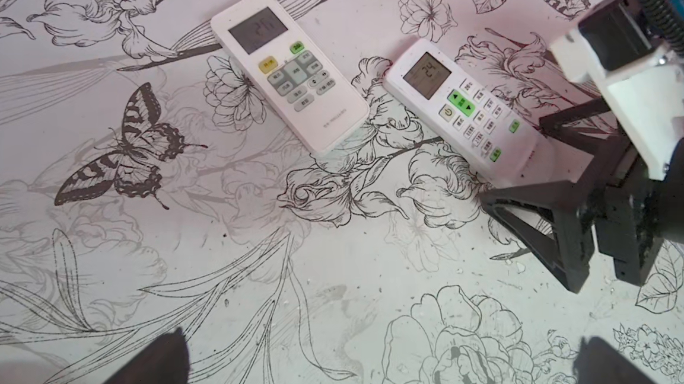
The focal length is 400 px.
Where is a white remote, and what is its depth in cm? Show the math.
Pixel: (301, 85)
Edges: (233, 5), (346, 137)
Apparent size = sqrt((346 - 233)^2 + (137 - 5)^2) = 174 px
True size ≈ 13.1 cm
Depth = focal length * true size / apparent size = 400 * 13.1 / 174 = 30.1 cm
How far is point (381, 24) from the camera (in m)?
0.355
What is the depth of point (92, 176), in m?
0.261
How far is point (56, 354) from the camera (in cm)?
22.4
